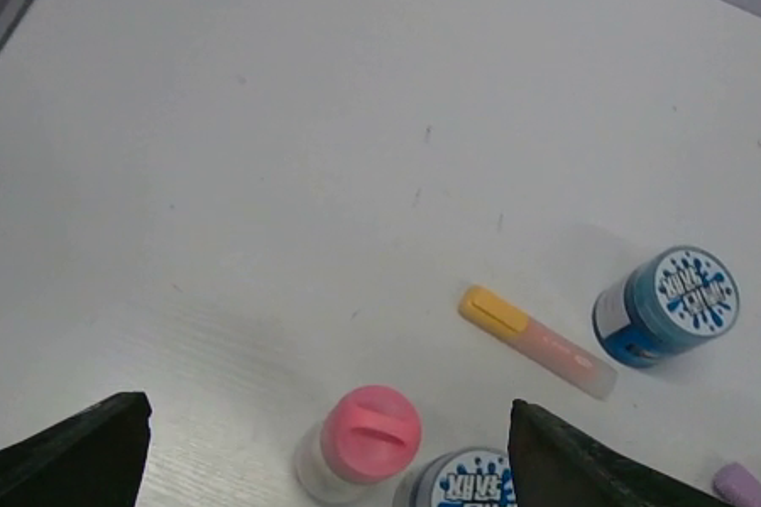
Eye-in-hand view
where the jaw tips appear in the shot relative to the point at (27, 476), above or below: above
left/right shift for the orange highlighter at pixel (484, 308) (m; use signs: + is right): 0.092
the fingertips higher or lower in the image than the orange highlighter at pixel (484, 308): lower
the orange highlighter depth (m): 0.442
